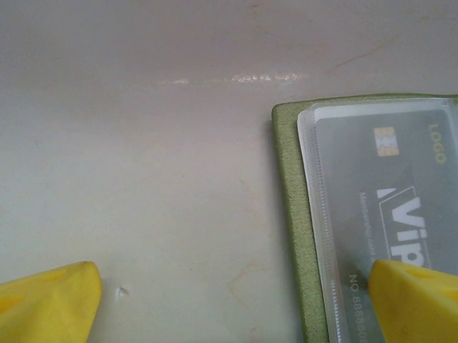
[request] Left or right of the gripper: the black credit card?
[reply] Right
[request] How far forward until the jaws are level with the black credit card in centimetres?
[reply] About 2.6 cm
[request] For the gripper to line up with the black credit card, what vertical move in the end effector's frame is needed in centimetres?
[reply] 2.8 cm up
